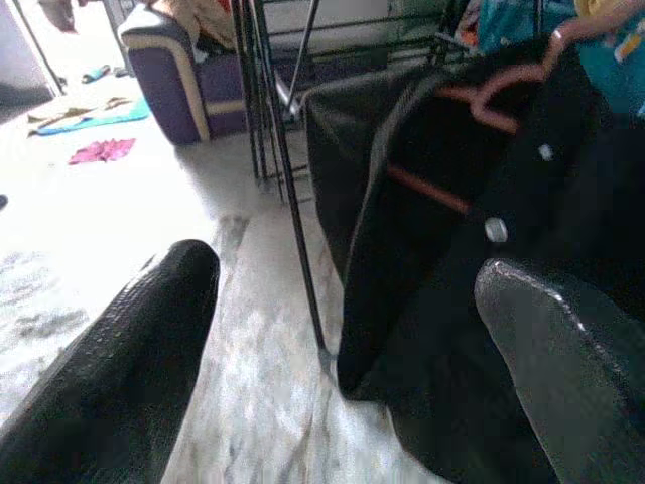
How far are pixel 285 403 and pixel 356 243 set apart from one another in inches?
23.88

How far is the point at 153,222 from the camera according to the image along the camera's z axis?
1330 millimetres

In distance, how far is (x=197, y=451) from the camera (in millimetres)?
776

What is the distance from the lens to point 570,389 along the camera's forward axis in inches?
2.64

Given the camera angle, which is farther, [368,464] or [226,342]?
[226,342]

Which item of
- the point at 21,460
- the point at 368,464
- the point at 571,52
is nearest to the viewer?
the point at 21,460

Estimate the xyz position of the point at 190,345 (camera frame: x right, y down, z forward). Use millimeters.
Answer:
(-27, 21, 81)

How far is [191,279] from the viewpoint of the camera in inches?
3.30

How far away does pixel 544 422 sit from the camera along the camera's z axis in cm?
7.6

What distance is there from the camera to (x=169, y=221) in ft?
4.360

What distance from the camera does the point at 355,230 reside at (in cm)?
33.6

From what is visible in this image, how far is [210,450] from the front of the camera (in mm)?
776

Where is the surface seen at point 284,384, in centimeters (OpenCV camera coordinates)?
(-9.0, 30.7, 86.8)

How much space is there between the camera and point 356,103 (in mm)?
310

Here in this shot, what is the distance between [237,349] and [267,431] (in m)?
0.210

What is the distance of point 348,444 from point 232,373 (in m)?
0.293

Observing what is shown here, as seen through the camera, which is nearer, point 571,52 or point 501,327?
point 501,327

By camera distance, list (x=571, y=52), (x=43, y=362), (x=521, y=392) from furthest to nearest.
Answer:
(x=43, y=362), (x=571, y=52), (x=521, y=392)

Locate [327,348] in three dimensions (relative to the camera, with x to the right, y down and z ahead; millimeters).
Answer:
(-1, 240, 907)

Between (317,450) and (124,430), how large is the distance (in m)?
0.794

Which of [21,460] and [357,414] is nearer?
[21,460]

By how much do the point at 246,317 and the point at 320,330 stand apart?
0.735ft
